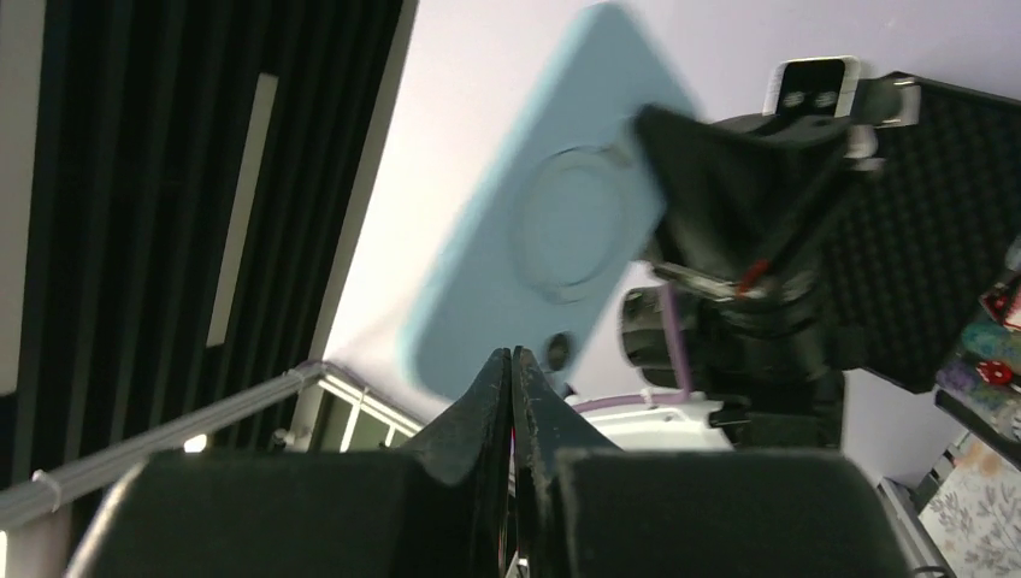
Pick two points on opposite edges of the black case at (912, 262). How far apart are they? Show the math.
Actual size ≈ 32.6 cm
Endpoints: (867, 365), (987, 94)
Size in the image = √((987 − 867)² + (365 − 94)²) = 296 px
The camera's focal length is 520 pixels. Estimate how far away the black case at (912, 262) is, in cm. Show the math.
Distance = focal length × actual size / size in the image = 520 × 32.6 / 296 = 57.3 cm
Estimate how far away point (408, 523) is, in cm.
3.2
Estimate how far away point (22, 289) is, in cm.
156.1
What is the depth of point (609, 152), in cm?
18.8
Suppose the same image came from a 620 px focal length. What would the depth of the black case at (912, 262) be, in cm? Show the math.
Distance = focal length × actual size / size in the image = 620 × 32.6 / 296 = 68.3 cm
